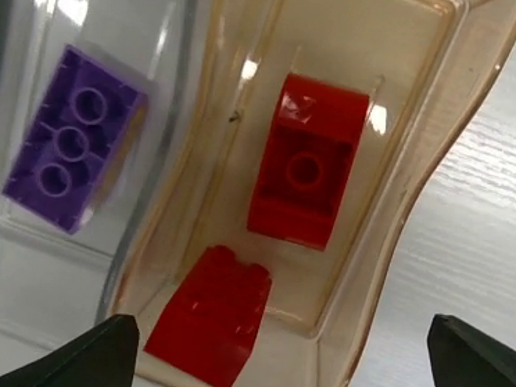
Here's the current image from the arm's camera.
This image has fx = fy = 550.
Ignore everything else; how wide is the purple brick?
The purple brick: about 0.034 m.
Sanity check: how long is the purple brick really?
0.061 m, roughly.
